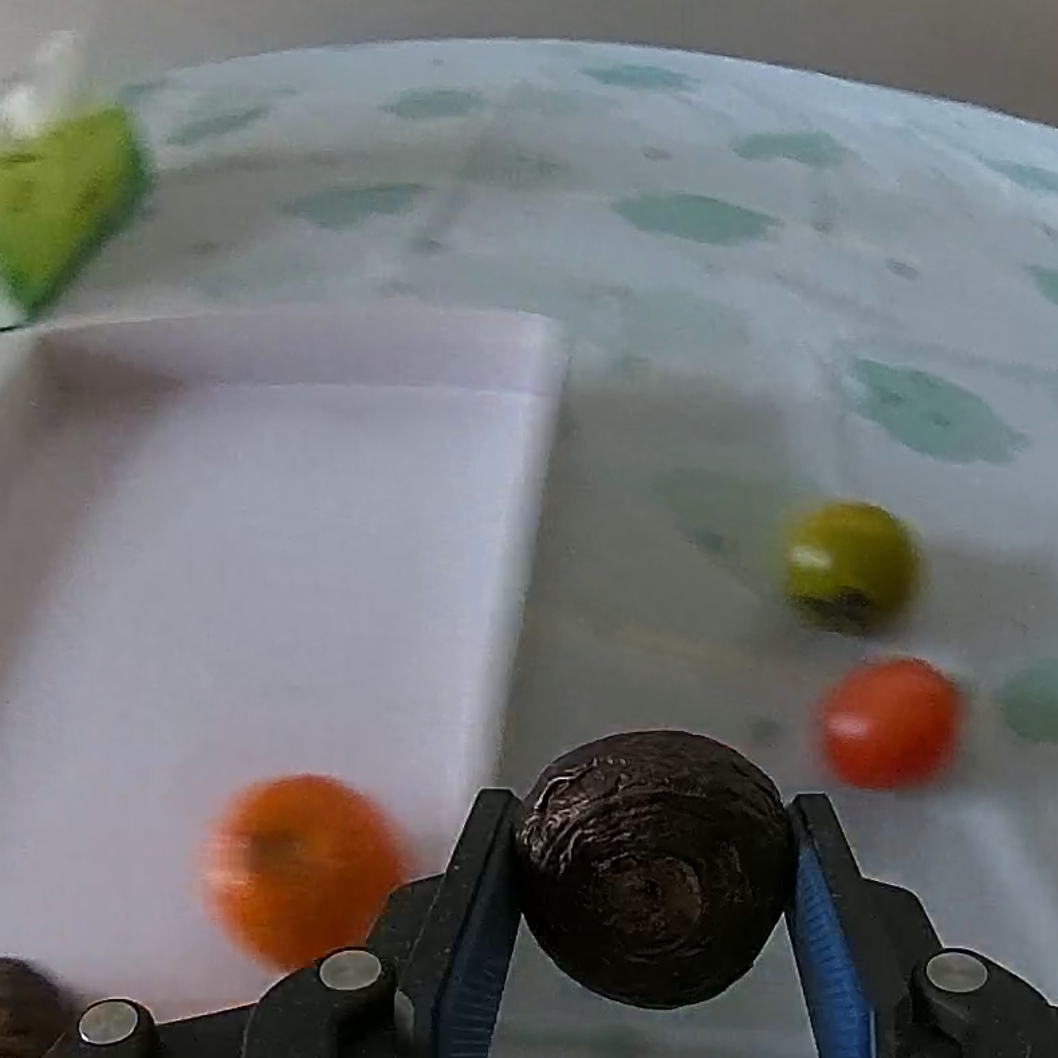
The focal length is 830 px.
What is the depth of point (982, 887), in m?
0.180
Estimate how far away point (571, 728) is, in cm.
19.9
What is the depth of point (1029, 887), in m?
0.180
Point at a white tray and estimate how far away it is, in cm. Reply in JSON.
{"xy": [209, 554], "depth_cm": 21.9}
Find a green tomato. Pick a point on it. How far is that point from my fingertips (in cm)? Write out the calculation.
Where the fingertips would meet: pixel (648, 814), depth ≈ 13.1 cm
Green tomato: pixel (849, 554), depth ≈ 19.7 cm
Forward = object depth − fingertip depth = 19.7 − 13.1 = 6.6 cm
Right of the fingertips ≈ 4.9 cm
Down from the fingertips ≈ -4.6 cm
Distance = √(forward² + right² + down²) = √(6.6² + 4.9² + (-4.6)²) = 9.4 cm
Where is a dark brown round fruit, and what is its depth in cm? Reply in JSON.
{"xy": [656, 844], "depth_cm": 10.2}
